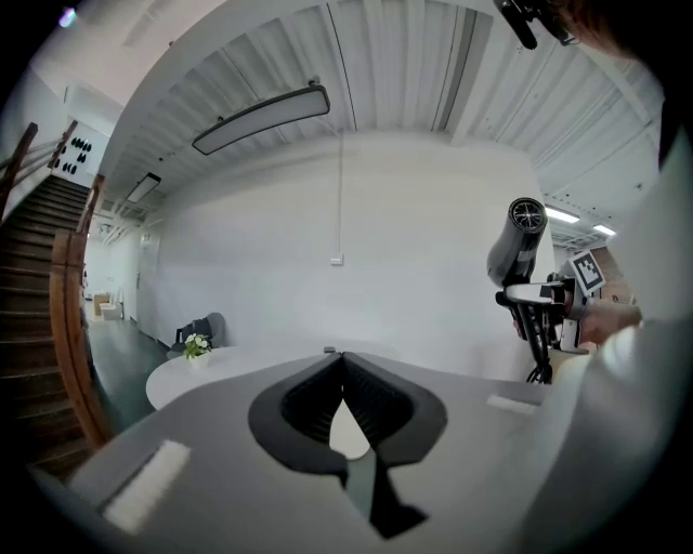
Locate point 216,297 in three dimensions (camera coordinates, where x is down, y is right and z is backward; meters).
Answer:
(0.216, -1.285, -1.373)

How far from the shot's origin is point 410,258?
1.110m

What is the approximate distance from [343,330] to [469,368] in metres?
1.018

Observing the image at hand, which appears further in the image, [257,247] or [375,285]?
[257,247]

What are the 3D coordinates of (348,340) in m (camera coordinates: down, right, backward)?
(0.472, 0.021, -1.136)

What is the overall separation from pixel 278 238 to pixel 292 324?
0.709 meters

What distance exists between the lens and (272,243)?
1.299 m

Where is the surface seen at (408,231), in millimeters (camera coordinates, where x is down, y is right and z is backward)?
(-325, 463, -1124)

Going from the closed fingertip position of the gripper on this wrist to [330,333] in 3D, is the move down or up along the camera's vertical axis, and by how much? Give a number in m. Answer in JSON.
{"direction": "down", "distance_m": 0.378}

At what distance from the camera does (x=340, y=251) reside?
3.921ft

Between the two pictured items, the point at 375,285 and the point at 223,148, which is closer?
the point at 375,285

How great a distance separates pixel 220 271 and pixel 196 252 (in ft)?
1.709

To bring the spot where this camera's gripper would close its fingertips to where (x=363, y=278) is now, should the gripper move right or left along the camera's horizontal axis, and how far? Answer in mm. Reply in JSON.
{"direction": "right", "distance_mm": 120}

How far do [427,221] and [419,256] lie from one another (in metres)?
0.283

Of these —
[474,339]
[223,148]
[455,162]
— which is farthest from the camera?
[223,148]

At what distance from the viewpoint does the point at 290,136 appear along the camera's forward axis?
1.296 m

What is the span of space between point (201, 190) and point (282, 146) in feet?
4.018

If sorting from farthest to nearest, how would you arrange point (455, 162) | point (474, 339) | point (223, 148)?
point (223, 148)
point (455, 162)
point (474, 339)

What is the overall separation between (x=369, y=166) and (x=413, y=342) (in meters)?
1.427

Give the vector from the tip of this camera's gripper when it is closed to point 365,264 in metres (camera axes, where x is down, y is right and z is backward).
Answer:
(-0.131, 0.137, -1.049)

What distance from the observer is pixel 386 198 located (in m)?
1.168

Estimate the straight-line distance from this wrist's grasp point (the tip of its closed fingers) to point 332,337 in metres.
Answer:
1.126

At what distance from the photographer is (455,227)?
1.067m

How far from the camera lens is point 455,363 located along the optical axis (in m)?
0.992

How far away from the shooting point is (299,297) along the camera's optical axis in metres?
1.223

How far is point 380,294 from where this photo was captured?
3.694 feet
